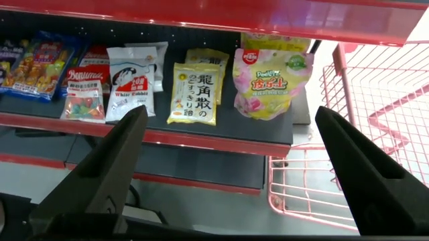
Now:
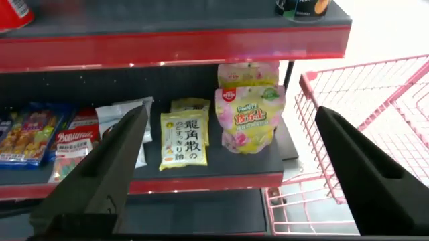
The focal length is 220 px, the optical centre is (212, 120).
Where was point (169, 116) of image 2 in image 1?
[183, 67]
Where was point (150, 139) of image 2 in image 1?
[161, 89]
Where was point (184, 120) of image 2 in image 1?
[198, 73]
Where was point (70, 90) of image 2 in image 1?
[81, 23]
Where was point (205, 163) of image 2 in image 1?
[214, 123]
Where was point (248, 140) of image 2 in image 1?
[262, 107]
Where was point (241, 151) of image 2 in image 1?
[252, 116]
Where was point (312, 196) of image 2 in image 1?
[314, 165]
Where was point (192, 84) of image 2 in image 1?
[212, 33]
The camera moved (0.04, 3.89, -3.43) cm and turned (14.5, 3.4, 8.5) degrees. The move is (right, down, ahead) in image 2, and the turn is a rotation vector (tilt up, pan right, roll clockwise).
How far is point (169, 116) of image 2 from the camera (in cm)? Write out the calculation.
In image 1: (183, 67)
Lens distortion: small
Without the rotation = (183, 67) rotated by (-14.5, -3.4, -8.5) degrees = (167, 129)
Shift in y = 129 − 116 = 13 px
Pixels from centre = 129 − 120 = 9 px
Depth = (focal length × move down − pixels from centre × move ahead) / shift = (220 × 3.89 − 9 × (-3.43)) / 13 = (855.8 − (-30.87)) / 13 = 886.67 / 13 = 68.2 cm
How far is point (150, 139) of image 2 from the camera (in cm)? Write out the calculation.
In image 1: (161, 89)
Lens distortion: small
Without the rotation = (161, 89) rotated by (-14.5, -3.4, -8.5) degrees = (147, 154)
Shift in y = 154 − 139 = 15 px
Pixels from centre = 154 − 120 = 34 px
Depth = (focal length × move down − pixels from centre × move ahead) / shift = (220 × 3.89 − 34 × (-3.43)) / 15 = (855.8 − (-116.62)) / 15 = 972.42 / 15 = 64.8 cm
